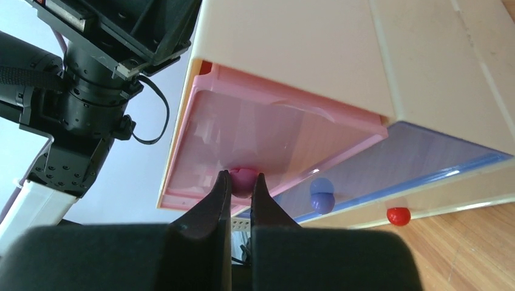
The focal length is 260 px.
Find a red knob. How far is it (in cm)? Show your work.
Position in the image: (398, 214)
Endpoints: (387, 216), (410, 216)
Size in pixels = 410 - 387 = 23 px
Actual size ≈ 1.8 cm
Depth = focal length * actual size / size in pixels = 260 * 1.8 / 23 = 20.3 cm
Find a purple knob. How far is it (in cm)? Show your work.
Position in the image: (322, 199)
Endpoints: (311, 203), (334, 203)
Size in pixels = 334 - 311 = 23 px
Actual size ≈ 1.6 cm
Depth = focal length * actual size / size in pixels = 260 * 1.6 / 23 = 18.1 cm
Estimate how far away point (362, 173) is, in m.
0.140
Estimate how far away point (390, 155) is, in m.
0.118
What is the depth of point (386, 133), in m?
0.092
